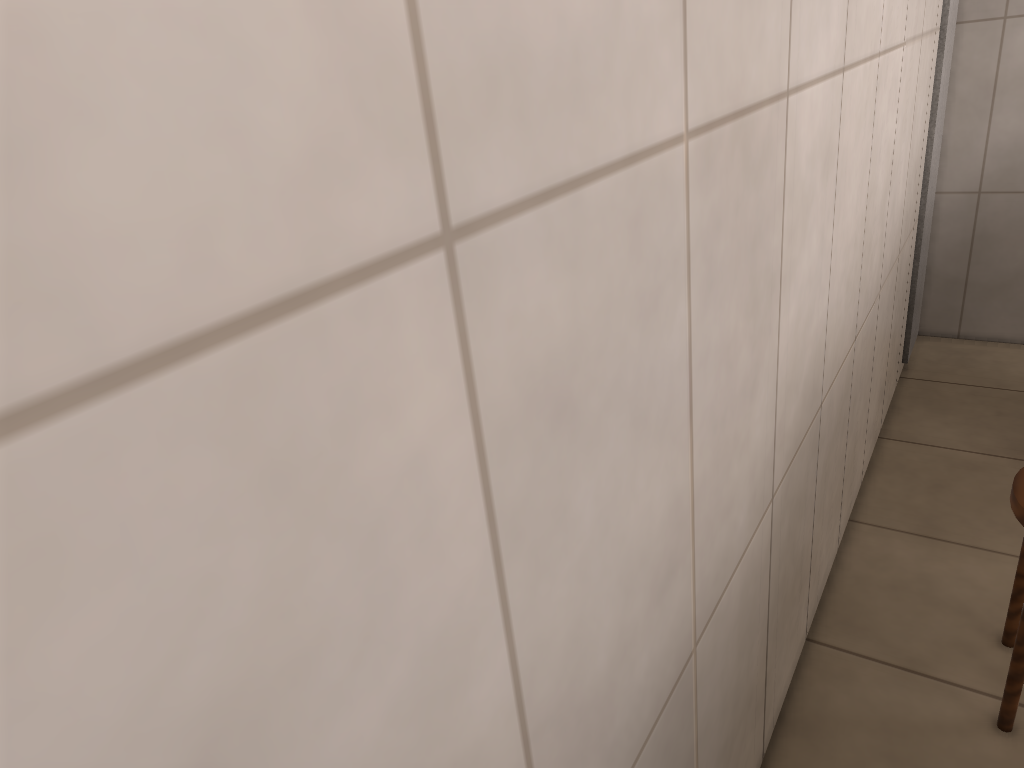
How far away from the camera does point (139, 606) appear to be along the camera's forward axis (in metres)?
0.263

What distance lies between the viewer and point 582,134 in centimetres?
48.6

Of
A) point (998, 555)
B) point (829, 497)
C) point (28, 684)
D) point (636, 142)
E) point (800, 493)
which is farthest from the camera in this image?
point (998, 555)

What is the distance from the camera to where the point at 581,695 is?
2.012 ft

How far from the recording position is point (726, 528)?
0.935 metres

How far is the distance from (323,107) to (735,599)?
36.59 inches

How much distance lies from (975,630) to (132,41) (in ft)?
6.303

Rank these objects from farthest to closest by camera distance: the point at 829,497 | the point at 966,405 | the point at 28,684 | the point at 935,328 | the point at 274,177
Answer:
1. the point at 935,328
2. the point at 966,405
3. the point at 829,497
4. the point at 274,177
5. the point at 28,684

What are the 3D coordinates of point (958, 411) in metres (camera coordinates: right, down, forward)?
(1.530, 0.094, 2.481)

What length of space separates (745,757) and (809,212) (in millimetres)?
916

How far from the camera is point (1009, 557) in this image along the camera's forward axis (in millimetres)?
1813

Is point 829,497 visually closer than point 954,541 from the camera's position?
Yes

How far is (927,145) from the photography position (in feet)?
7.958

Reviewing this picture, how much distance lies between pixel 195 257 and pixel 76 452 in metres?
0.078

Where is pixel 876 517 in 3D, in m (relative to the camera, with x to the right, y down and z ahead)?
(1.015, 0.372, 2.016)

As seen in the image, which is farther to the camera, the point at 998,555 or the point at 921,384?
the point at 921,384

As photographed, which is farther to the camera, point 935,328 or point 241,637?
point 935,328

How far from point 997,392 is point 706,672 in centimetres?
221.1

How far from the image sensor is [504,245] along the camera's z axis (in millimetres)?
427

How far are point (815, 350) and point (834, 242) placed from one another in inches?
7.77

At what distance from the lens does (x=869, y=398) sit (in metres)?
2.047

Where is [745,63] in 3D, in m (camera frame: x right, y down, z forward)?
(0.241, -0.331, 0.748)

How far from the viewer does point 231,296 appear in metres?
0.278
